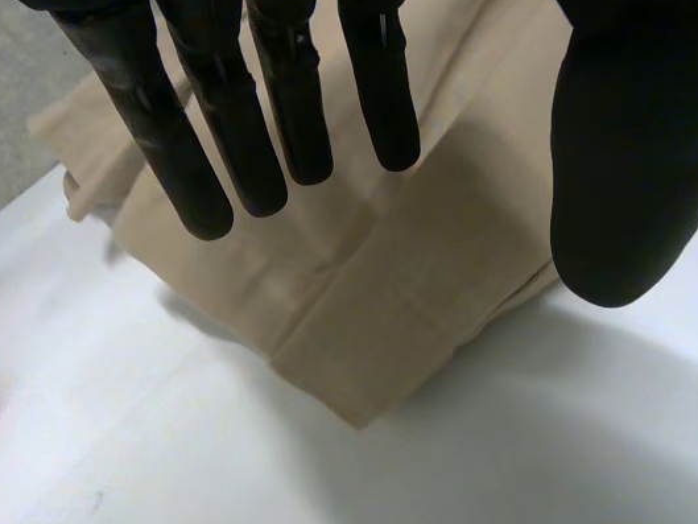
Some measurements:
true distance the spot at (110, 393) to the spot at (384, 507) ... 5.8 inches
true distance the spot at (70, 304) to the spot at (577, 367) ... 11.2 inches
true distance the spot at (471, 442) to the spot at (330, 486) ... 1.6 inches
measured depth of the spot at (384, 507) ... 4.9 inches
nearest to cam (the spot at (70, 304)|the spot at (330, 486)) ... The spot at (330, 486)
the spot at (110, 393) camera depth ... 8.7 inches
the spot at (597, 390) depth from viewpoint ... 4.7 inches
